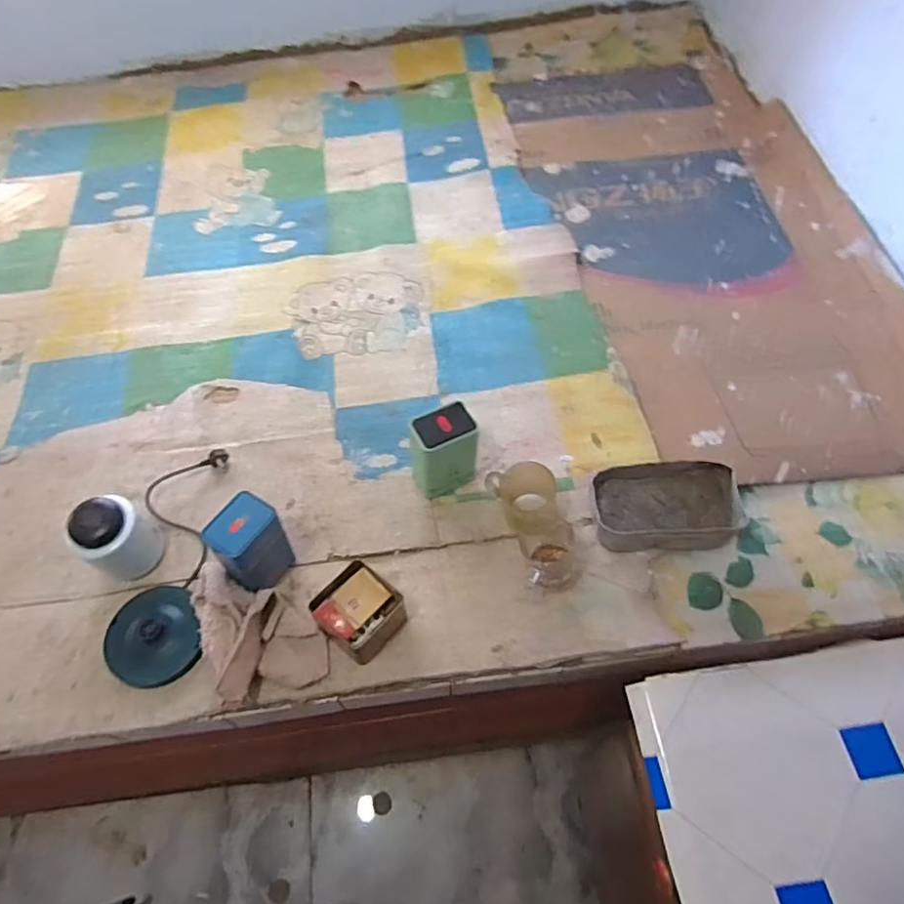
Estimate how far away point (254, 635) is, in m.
0.767
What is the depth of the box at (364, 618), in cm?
80.2
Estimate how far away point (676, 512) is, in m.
0.831
